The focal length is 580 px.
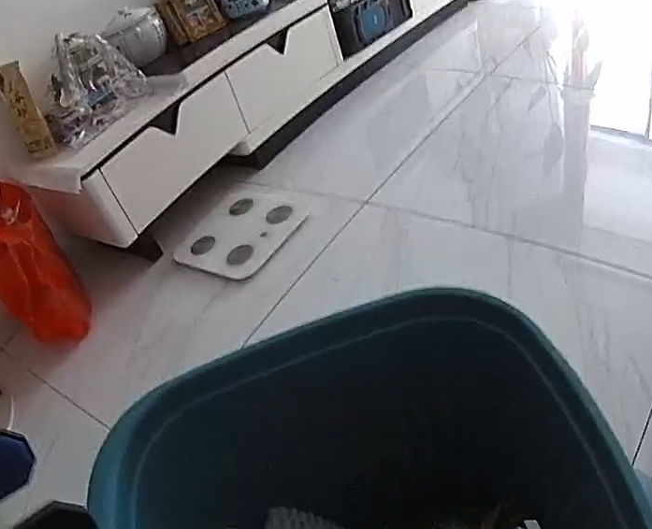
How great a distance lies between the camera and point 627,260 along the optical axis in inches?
45.61

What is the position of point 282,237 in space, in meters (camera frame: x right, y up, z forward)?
(-0.109, 0.070, 1.470)

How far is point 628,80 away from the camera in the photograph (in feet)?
5.885

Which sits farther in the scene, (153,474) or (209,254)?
(209,254)

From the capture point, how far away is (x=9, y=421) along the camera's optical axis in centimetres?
126.0

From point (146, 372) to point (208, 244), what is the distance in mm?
430

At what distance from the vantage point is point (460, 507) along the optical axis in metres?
0.310

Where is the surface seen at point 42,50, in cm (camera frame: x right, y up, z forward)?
(-81.6, 66.5, 145.2)

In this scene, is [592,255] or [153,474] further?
[592,255]

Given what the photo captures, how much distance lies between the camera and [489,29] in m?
2.315

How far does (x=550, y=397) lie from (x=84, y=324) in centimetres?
137.8

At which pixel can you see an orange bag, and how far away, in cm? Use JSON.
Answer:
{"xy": [25, 275], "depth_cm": 124.0}

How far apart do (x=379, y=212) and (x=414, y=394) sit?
1221 mm

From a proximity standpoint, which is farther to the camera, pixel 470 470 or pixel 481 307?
pixel 470 470

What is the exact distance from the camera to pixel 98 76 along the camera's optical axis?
1.454 metres

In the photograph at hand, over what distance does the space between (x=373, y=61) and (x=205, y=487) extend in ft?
6.883

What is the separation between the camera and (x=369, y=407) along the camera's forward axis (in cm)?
27.4

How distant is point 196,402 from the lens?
255 millimetres

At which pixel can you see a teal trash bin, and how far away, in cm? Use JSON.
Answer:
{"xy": [363, 322], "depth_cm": 25.4}
